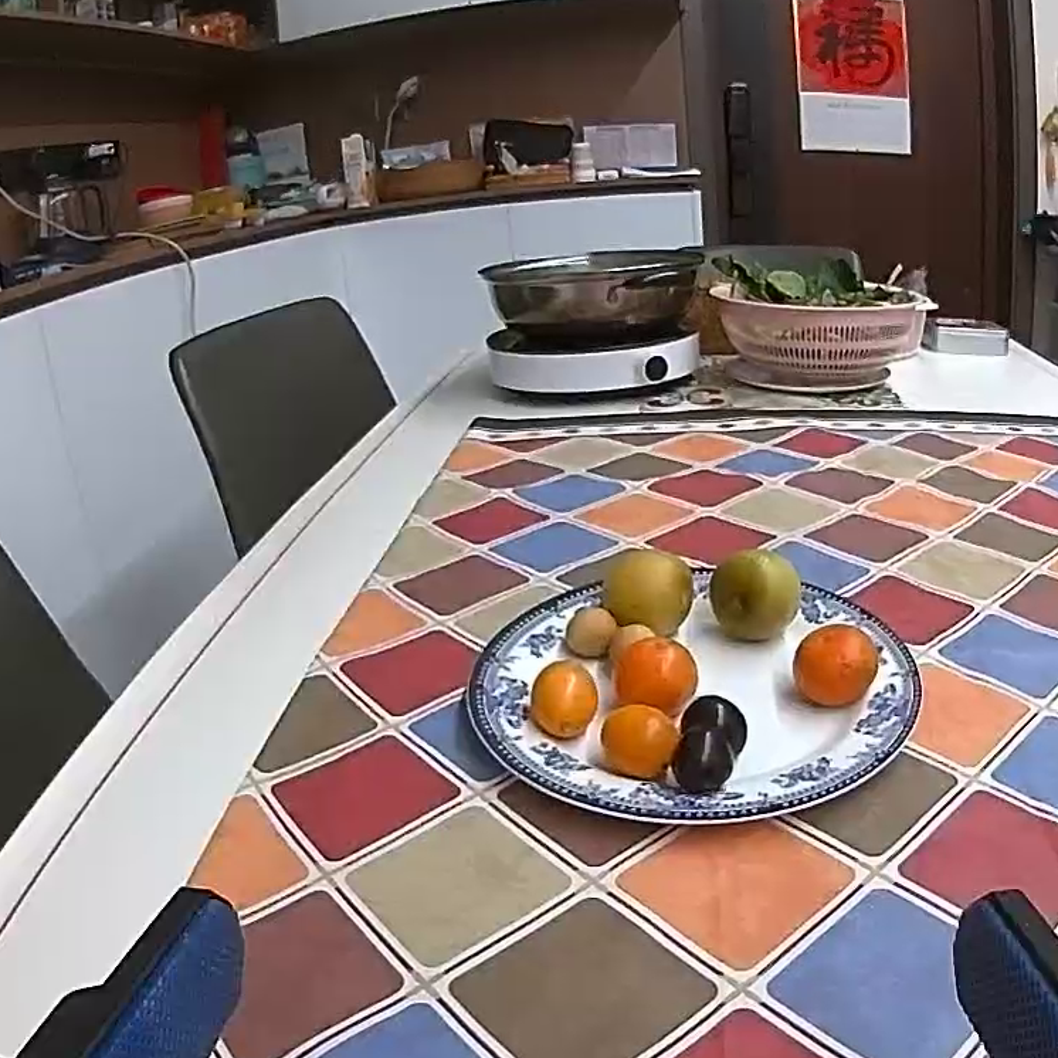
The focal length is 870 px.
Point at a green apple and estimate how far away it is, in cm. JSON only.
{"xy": [753, 592], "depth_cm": 44.9}
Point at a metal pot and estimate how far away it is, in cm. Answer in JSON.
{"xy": [596, 298], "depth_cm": 88.6}
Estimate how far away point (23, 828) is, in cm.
36.3
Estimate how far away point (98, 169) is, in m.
1.453
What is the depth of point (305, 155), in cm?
207.7
